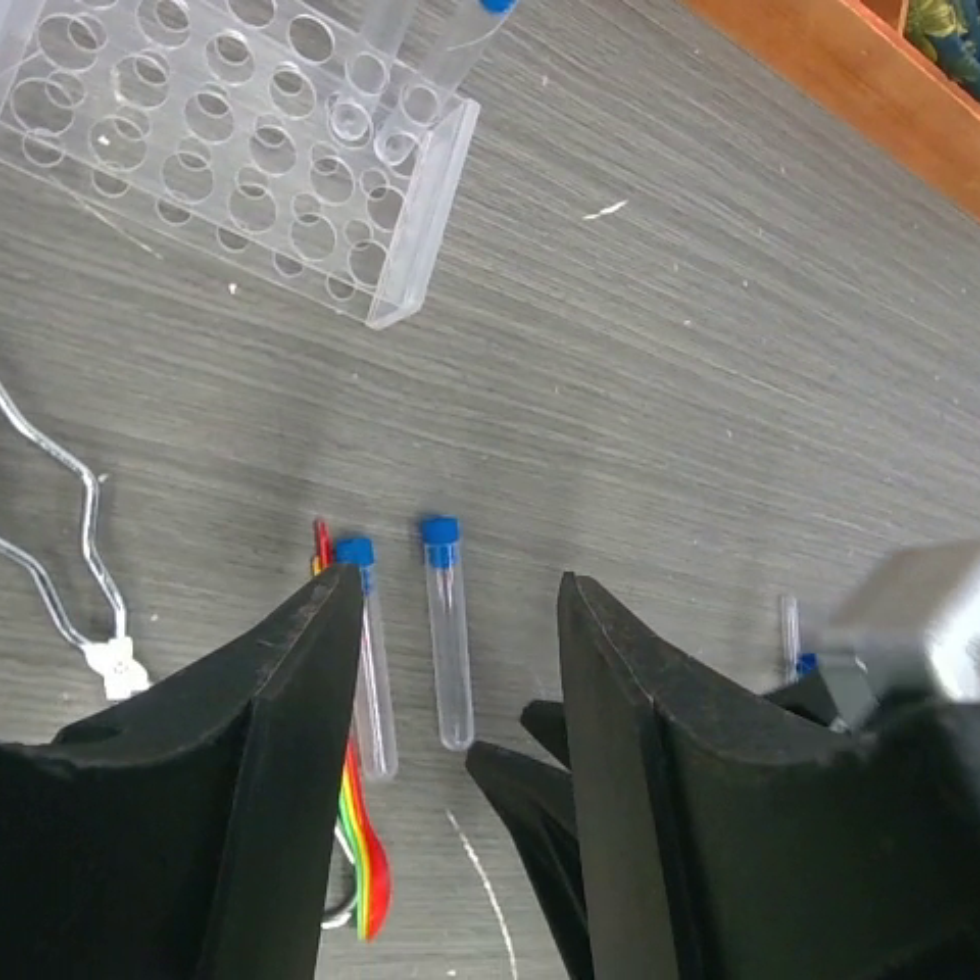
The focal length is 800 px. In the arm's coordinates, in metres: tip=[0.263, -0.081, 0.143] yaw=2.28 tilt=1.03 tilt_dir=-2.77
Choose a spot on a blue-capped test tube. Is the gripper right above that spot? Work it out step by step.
Blue-capped test tube: at (452, 664)
Where the gripper would land: (267, 562)
Offset right in the picture ~ 0.069 m
Offset up in the picture ~ -0.038 m
Picture right, in the arm's axes = (cos(yaw), sin(yaw)) = (cos(2.28), sin(2.28)) = (-0.651, 0.759)
Picture up, in the arm's axes = (-sin(yaw), cos(yaw)) = (-0.759, -0.651)
Move = offset right * picture right + offset up * picture up = 0.069 * (-0.651, 0.759) + (-0.038) * (-0.759, -0.651) = (-0.016, 0.077) m
New position = tip + move = (0.263, -0.081) + (-0.016, 0.077) = (0.247, -0.004) m
Length of the move = sqrt((-0.016)**2 + 0.077**2) = 0.079 m
Lined up (within 0.02 m)? 0.079 >= 0.02, so no
